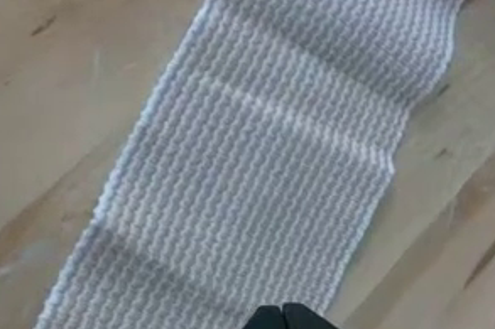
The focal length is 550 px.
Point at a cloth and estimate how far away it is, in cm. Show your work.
Pixel: (249, 179)
Opposite edges: (149, 101), (362, 233)
Apparent size = √((362 − 149)² + (233 − 101)²) = 251 px
Actual size ≈ 7.6 cm
Depth = focal length × actual size ÷ apparent size = 550 × 7.6 ÷ 251 = 16.7 cm
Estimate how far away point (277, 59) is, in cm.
16.1
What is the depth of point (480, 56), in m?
0.189
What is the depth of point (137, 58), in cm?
14.7
